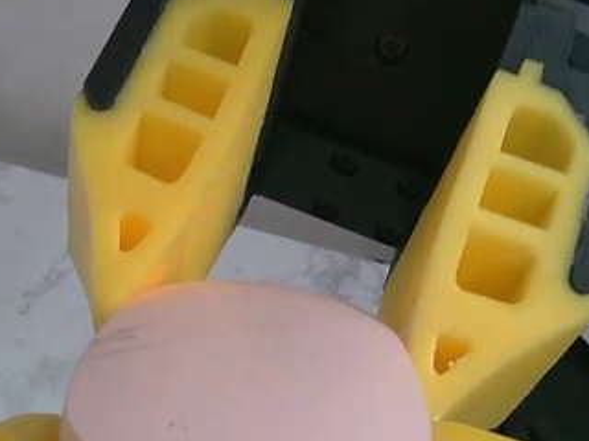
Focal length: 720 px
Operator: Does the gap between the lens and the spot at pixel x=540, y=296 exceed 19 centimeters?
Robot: no
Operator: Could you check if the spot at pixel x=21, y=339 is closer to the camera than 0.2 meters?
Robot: no
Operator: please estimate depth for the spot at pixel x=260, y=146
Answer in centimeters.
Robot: approx. 16 centimeters
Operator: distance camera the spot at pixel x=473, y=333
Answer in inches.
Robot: approx. 4 inches
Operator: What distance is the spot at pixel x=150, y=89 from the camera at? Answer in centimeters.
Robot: approx. 11 centimeters
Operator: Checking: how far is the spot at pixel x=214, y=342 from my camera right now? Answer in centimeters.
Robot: approx. 8 centimeters
